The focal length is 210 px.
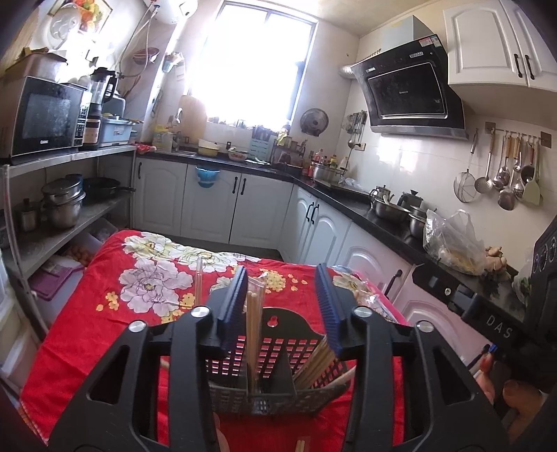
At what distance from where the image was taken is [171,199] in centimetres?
147.9

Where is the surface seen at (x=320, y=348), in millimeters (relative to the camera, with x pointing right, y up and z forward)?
(52, -157, 229)

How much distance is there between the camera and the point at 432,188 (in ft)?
3.321

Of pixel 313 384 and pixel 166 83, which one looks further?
pixel 166 83

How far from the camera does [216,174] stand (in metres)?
1.450

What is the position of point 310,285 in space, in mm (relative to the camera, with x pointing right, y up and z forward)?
(85, -168, 543)

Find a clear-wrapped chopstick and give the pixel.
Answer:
(198, 282)

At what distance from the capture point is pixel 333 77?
1.925 meters

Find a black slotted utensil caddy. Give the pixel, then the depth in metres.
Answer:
[279, 351], 0.236 metres

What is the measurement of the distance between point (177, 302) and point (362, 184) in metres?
1.690

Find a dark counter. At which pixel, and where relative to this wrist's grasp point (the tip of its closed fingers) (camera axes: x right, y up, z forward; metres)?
(371, 219), offset (0.378, 0.045, 0.681)

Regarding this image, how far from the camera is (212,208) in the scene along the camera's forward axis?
158.3cm

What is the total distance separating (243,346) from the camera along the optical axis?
225 mm

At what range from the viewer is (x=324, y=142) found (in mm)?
2118

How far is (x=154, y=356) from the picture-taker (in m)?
0.062

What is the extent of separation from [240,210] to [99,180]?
3.700 ft

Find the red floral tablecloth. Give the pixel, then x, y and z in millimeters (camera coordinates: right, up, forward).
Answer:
(104, 313), at (-313, -166, 266)

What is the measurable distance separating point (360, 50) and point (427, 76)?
63.14 inches

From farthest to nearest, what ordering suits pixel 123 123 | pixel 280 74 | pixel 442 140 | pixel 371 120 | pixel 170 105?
pixel 280 74 > pixel 170 105 > pixel 371 120 > pixel 123 123 > pixel 442 140

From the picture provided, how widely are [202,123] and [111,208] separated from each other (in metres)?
1.203

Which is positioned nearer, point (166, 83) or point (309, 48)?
point (166, 83)
